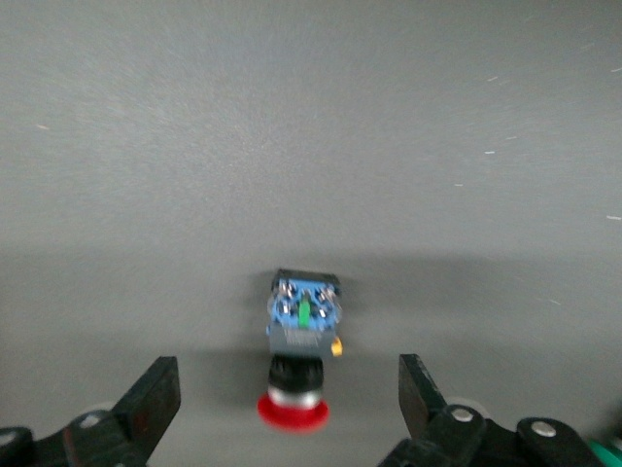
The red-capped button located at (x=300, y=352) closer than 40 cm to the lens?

yep

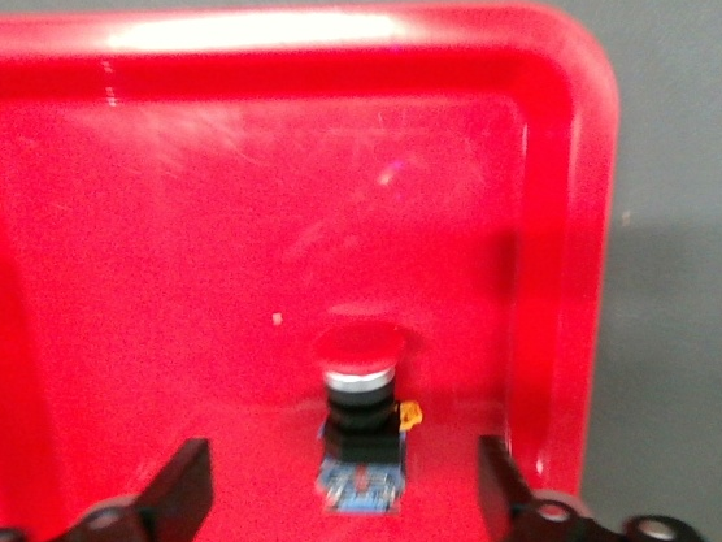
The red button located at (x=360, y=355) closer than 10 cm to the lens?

nope

